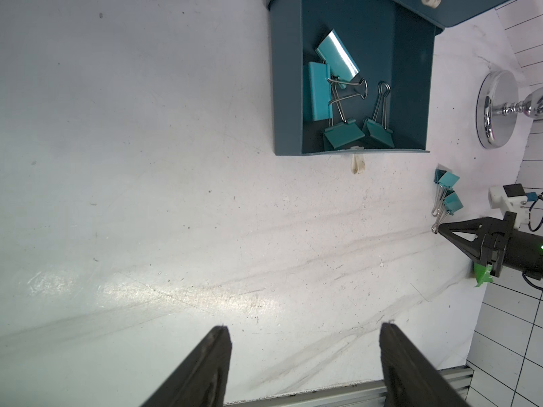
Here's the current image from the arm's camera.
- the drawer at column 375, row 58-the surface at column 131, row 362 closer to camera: The surface at column 131, row 362
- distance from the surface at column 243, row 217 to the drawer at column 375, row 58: 10.2 inches
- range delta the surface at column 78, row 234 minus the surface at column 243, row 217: -2.1 inches
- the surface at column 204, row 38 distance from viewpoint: 8.3 inches
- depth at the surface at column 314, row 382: 12.7 inches
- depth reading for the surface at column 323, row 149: 10.8 inches
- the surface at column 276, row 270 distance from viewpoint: 10.7 inches
